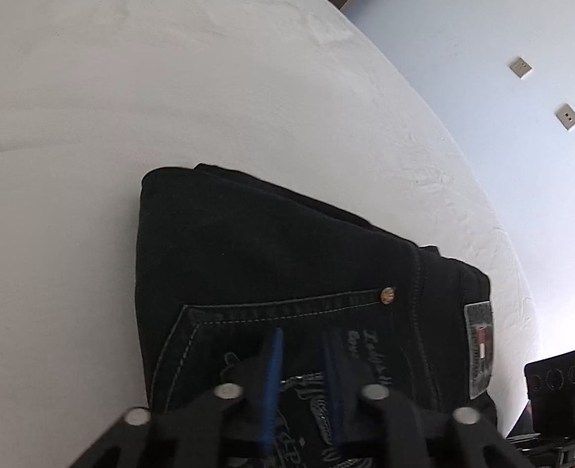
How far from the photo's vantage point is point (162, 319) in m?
0.111

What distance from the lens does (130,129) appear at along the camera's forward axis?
0.613 feet

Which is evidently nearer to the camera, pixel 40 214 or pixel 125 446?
pixel 125 446

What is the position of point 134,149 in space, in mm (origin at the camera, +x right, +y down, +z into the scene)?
(-104, -58, 181)

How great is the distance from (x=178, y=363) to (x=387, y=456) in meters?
0.083

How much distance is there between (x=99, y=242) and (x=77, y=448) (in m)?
0.106

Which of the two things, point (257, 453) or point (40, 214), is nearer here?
point (257, 453)

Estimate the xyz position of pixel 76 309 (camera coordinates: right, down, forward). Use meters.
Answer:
(-0.103, 0.035, 0.117)

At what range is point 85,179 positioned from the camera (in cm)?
15.2

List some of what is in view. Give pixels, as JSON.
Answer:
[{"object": "white bed", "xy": [103, 76]}]

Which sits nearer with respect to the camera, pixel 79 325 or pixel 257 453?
pixel 257 453

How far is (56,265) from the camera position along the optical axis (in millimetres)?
121

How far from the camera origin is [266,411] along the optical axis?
0.229 feet

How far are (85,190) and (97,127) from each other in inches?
2.25

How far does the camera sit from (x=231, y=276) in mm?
132

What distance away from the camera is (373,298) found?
0.165 m

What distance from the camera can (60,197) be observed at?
0.138 metres

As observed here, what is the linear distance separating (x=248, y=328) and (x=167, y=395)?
0.045m
